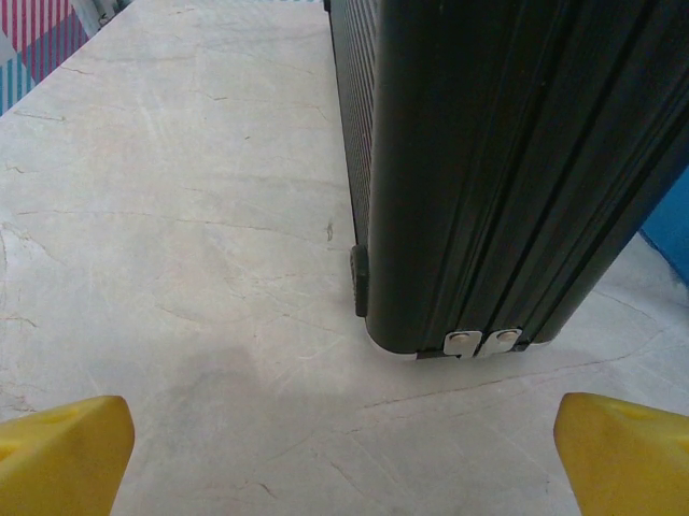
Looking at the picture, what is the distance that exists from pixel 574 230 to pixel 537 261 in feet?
0.037

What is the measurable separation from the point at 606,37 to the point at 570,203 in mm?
34

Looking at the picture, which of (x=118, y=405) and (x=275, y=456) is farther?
(x=275, y=456)

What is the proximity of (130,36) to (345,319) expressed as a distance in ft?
1.009

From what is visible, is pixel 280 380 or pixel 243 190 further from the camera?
pixel 243 190

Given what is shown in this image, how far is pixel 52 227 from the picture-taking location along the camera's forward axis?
202mm

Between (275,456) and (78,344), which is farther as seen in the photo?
(78,344)

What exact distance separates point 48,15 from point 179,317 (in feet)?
1.204

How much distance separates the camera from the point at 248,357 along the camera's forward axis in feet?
0.518

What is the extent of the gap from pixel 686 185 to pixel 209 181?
20.8 centimetres

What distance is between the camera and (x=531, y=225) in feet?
0.292

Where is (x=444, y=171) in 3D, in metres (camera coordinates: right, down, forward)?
(0.020, -0.016, 0.078)

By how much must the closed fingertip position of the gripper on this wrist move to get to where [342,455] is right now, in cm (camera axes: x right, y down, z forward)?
(0.1, 2.8, 4.3)

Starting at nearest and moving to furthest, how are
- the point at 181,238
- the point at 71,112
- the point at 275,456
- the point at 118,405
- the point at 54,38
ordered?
the point at 118,405 → the point at 275,456 → the point at 181,238 → the point at 71,112 → the point at 54,38

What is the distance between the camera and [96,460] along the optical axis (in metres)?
0.081

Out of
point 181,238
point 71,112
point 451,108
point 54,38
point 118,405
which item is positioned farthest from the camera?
point 54,38

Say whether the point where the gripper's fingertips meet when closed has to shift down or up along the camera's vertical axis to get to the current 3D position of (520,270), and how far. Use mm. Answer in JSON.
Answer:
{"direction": "up", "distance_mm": 33}

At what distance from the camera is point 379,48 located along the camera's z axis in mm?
70

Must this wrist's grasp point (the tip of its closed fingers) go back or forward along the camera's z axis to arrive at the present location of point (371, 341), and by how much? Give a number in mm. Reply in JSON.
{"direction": "forward", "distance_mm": 46}

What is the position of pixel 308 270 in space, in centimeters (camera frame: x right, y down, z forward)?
(-1.3, 0.5, 18.3)

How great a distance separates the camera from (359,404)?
14.6 centimetres

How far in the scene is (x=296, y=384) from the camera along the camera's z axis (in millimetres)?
151

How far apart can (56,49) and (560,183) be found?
0.460m

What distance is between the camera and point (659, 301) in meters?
0.168

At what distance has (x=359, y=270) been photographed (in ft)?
0.414

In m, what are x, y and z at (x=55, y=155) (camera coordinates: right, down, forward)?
(-0.161, -0.059, 0.238)

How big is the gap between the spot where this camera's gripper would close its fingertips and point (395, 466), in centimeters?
5.4
